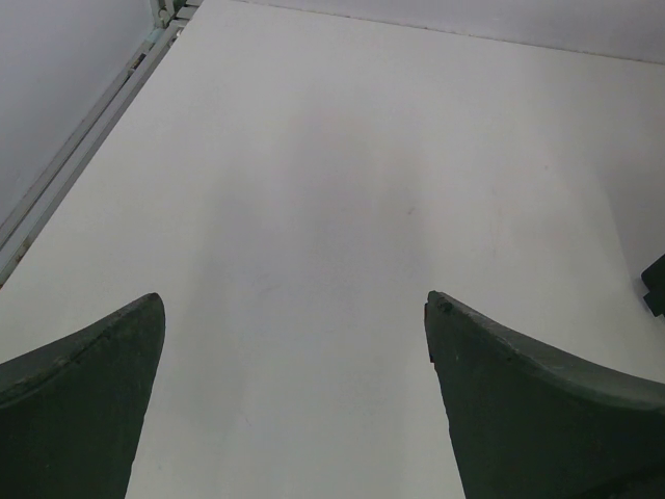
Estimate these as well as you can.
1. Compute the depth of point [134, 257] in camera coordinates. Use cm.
Point [134, 257] sits about 28 centimeters away.
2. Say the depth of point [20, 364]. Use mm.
It's about 83 millimeters away.
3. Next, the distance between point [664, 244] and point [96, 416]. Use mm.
369 millimeters
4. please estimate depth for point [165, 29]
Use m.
About 0.48 meters.
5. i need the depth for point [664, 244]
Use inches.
I'd estimate 13 inches.
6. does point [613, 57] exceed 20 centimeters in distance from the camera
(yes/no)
yes
